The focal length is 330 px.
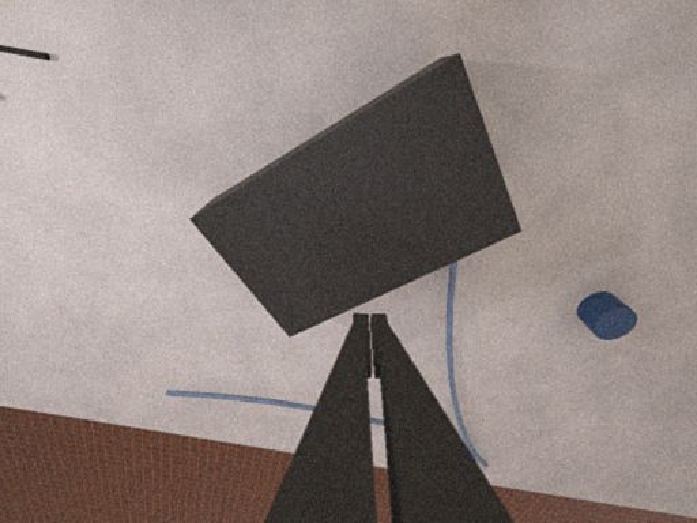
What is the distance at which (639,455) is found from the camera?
44.4 centimetres

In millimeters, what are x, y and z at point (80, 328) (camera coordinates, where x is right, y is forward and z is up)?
(-276, 345, -70)

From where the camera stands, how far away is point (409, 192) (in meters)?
0.225

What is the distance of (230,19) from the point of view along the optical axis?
220mm

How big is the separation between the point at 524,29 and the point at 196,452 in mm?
1912

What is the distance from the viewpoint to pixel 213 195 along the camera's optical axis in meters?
0.277

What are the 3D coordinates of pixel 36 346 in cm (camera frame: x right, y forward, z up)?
(-33.4, 35.7, -9.1)

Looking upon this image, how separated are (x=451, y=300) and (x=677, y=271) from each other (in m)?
0.209

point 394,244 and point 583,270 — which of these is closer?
point 394,244

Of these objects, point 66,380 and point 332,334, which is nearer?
point 332,334

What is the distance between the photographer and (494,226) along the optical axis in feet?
0.777

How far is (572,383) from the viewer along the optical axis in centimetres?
38.0

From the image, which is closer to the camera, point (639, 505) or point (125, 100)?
point (125, 100)

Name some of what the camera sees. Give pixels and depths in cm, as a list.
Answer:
- cylinder [606, 316]: 30.2 cm
- box [366, 202]: 22.9 cm

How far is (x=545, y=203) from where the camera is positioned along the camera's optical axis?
27.9 cm

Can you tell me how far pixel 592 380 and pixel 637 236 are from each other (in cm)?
18.0

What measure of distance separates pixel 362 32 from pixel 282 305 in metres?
0.205

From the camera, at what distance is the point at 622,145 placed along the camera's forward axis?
0.256 m
